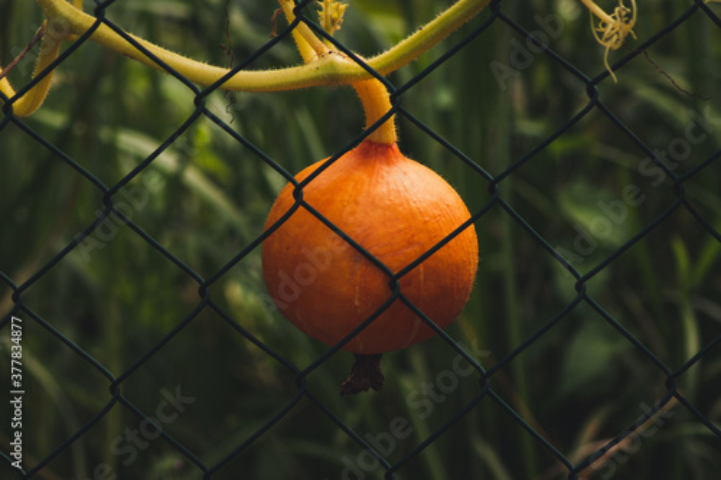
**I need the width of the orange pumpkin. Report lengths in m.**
About 0.112 m.

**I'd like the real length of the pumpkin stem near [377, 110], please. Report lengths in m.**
It's about 0.036 m long.

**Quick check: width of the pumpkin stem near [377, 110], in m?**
Around 0.015 m, I'd say.

